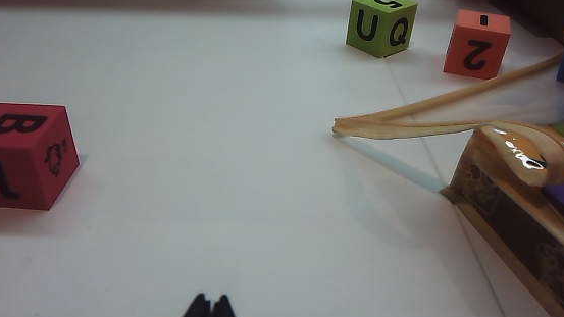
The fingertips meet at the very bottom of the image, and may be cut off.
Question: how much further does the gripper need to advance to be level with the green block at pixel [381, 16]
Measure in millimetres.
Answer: About 421 millimetres

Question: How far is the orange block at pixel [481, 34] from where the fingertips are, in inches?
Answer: About 17.6 inches

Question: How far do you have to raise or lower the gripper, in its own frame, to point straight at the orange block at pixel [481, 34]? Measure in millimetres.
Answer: 72 millimetres down

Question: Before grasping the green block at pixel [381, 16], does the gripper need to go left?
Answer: No

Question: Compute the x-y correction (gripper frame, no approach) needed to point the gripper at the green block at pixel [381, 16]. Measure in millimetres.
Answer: 130 millimetres right; 67 millimetres down

